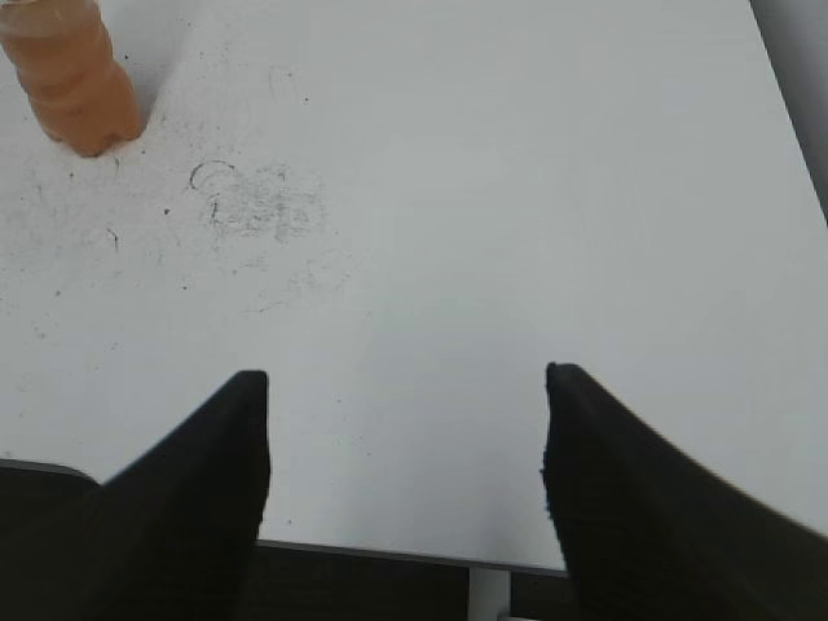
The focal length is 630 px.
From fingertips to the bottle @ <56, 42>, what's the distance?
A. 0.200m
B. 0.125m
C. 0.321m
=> C
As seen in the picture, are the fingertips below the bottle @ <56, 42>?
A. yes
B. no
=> A
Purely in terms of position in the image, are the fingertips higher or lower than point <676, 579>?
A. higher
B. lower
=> A
